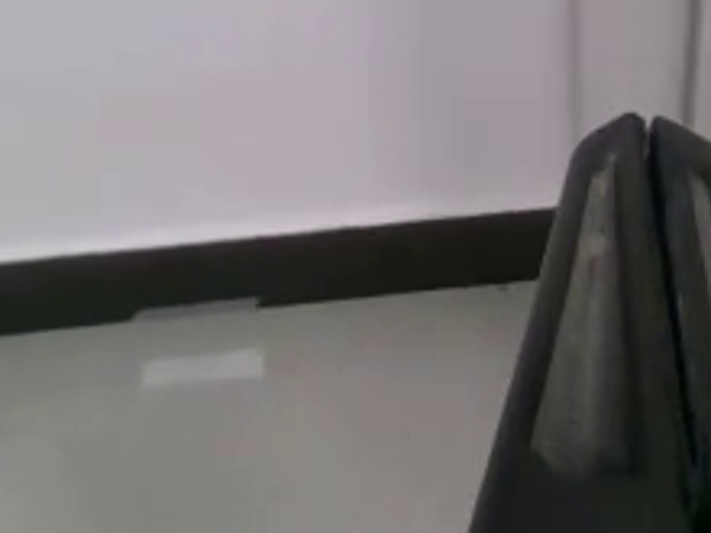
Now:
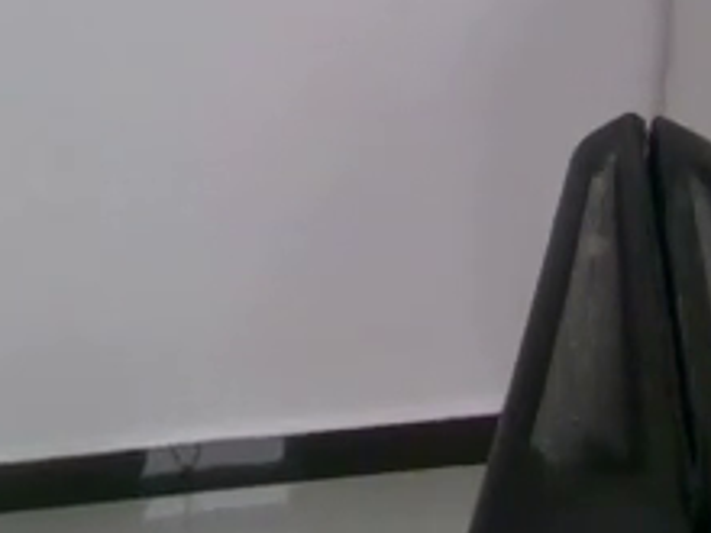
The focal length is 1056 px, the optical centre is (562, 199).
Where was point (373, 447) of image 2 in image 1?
[260, 273]
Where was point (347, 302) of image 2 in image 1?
[216, 59]
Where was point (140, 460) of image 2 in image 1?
out of view
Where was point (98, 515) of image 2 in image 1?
out of view
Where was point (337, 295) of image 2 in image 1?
[203, 49]
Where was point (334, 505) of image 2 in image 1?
[209, 340]
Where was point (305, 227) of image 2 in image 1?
out of view
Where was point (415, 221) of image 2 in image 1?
out of view
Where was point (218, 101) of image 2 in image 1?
out of view
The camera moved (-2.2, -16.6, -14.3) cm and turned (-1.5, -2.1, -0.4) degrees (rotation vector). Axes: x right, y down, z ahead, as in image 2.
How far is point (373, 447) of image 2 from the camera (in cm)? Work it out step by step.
Match in image 1: (260, 273)
Lens distortion: small
Corrected for the turn = (260, 273) rotated by (1.5, 2.1, 0.4) degrees = (301, 243)
Shift in y = 243 - 447 = -204 px
Pixels from centre = 243 - 199 = 44 px
Depth = (focal length * move down - pixels from centre * move ahead) / shift = (1056 * (-16.6) - 44 * (-14.3)) / (-204) = (-17529.6 - (-629.2)) / (-204) = -16900.4 / (-204) = 82.8 cm
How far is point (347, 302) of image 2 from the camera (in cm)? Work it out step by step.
Match in image 1: (216, 59)
Lens distortion: small
Corrected for the turn = (216, 59) rotated by (1.5, 2.1, 0.4) degrees = (258, 30)
Shift in y = 30 - 302 = -272 px
Pixels from centre = 30 - 199 = -169 px
Depth = (focal length * move down - pixels from centre * move ahead) / shift = (1056 * (-16.6) - (-169) * (-14.3)) / (-272) = (-17529.6 - 2416.7) / (-272) = -19946.3 / (-272) = 73.3 cm
